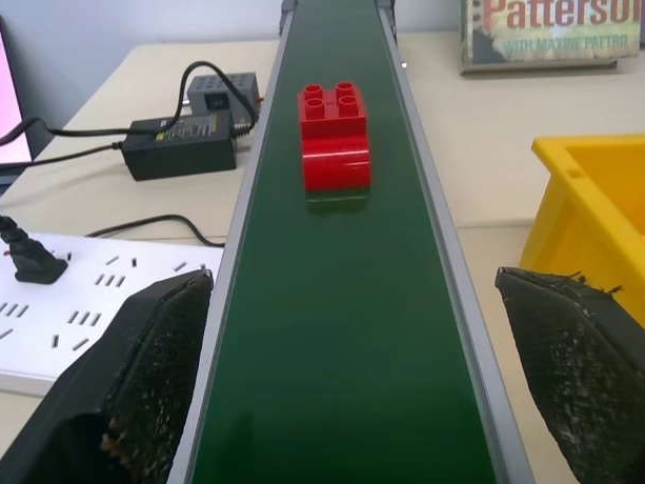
<question>How far is the point at (331, 259) from where the picture was taken (meters)?</question>
<answer>It's about 0.160 metres away.</answer>
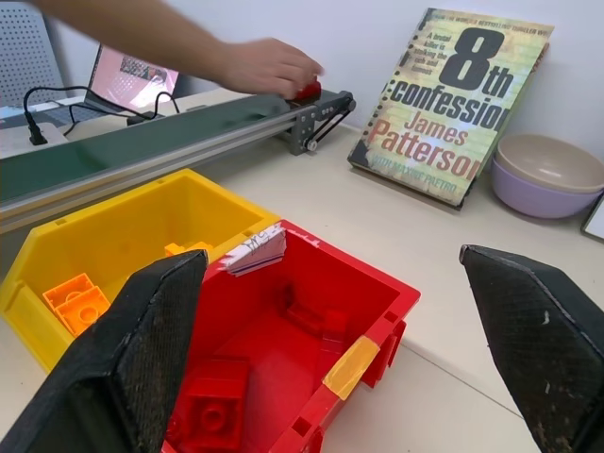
<question>How far is the point at (311, 135) from where the picture was taken (meters)?</question>
<answer>It's about 0.585 metres away.</answer>
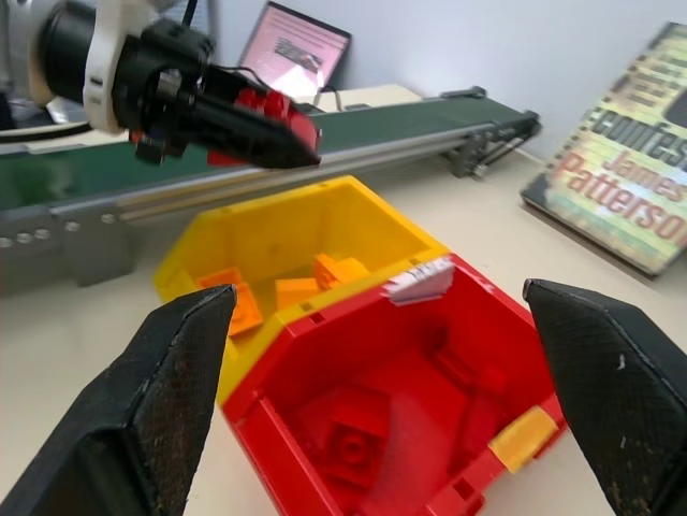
<question>How far is the point at (658, 212) from where the picture was taken (meters)?</question>
<answer>It's about 0.435 metres away.</answer>
